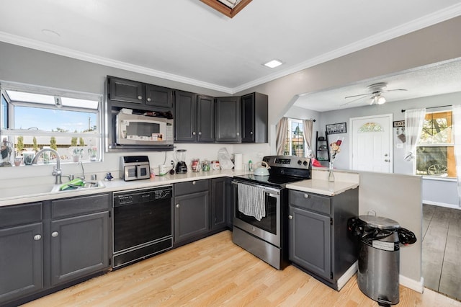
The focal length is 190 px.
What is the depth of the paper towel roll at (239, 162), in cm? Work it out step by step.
Opposite edges: (238, 153), (238, 170)
Physical span: about 32.1 cm
Span in pixels = 170 - 153 = 17 px
Depth = focal length * physical span / span in pixels = 190 * 32.1 / 17 = 358.8 cm
